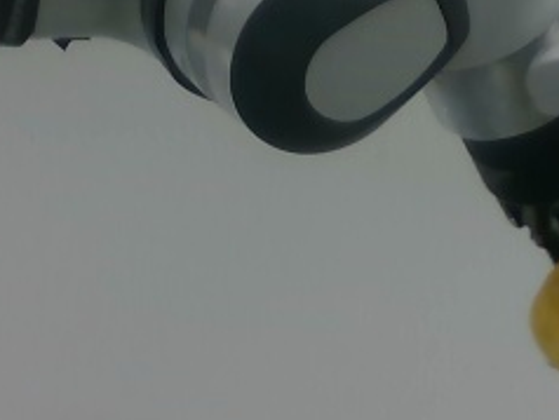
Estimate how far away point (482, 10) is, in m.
0.645
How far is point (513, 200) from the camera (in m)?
0.731
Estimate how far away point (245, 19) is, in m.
0.595
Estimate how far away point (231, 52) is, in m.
0.600
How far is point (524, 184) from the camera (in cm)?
71.8
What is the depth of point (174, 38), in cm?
64.8
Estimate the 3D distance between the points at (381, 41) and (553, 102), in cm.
11.2
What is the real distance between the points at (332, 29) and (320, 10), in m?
0.009
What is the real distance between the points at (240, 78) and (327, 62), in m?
0.037
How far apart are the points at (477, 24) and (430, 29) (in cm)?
4.2
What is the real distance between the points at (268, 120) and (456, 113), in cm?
11.8
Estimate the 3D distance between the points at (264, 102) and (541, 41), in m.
0.142
